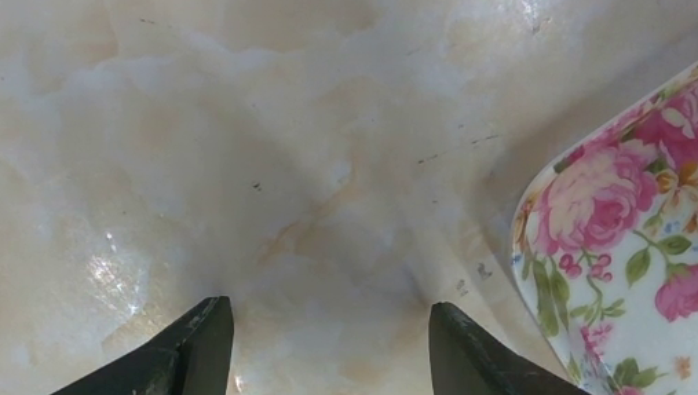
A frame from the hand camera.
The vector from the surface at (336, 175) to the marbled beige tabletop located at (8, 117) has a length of 0.076 m.
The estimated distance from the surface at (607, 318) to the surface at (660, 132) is 0.049 m.
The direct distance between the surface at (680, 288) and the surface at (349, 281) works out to 0.086 m.
